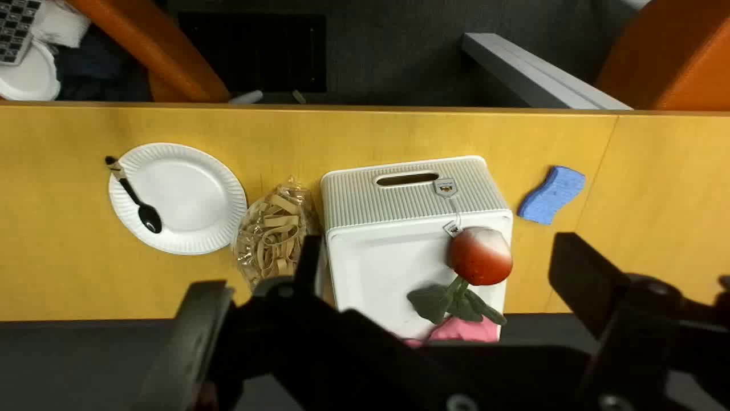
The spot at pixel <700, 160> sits 74 cm from the camera.
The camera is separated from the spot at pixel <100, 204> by 72 cm.
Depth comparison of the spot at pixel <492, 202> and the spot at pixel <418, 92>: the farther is the spot at pixel <418, 92>.
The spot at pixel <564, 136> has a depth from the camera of 70 cm.
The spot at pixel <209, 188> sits 71 cm from the camera.
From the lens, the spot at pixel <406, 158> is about 70 cm away.
